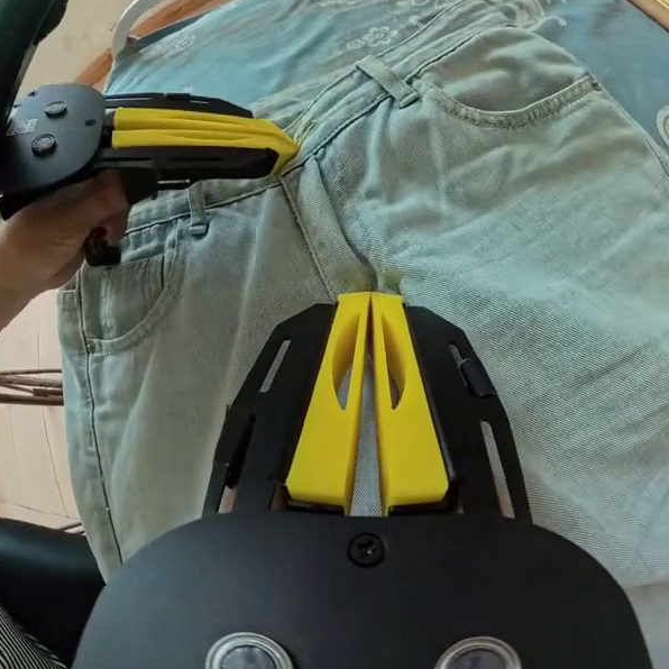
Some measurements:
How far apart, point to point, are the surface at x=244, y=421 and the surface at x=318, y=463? My estimate is 2.2 centimetres.
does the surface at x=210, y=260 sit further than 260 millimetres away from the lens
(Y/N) N
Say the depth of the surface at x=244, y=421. About 7.6 centimetres from the camera.
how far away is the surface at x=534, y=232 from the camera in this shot The depth is 15.0 centimetres.
